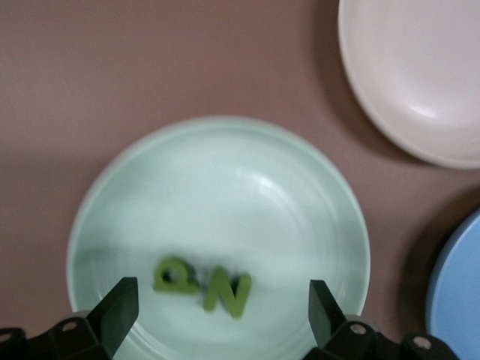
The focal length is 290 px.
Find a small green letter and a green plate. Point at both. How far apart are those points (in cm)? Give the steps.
Small green letter: pixel (170, 277), depth ≈ 20.0 cm
Green plate: pixel (230, 193), depth ≈ 20.0 cm
Difference in the image plane ≈ 7.1 cm
Depth difference = 20.0 - 20.0 = 0.0 cm
Distance = √(difference in the image plane² + depth difference²) = √(7.1² + 0.0²) = 7.1 cm
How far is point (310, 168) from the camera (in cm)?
19.6
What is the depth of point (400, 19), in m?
0.20
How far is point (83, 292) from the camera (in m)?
0.18
